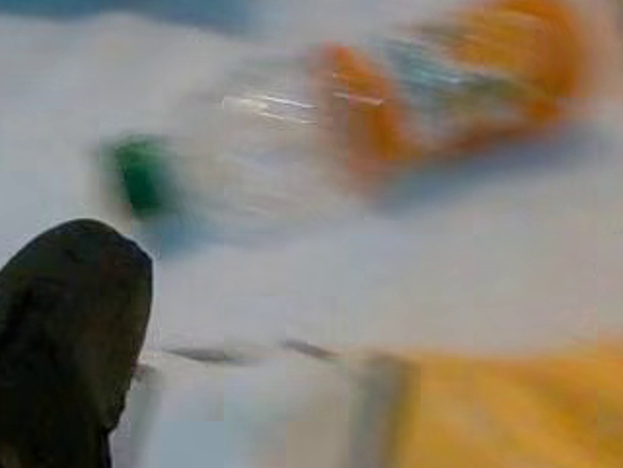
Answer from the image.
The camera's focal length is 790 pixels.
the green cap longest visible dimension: 2.7 centimeters.
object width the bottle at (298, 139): 5.8 centimeters.
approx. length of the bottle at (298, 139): 16.9 centimeters.
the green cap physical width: 1.9 centimeters.
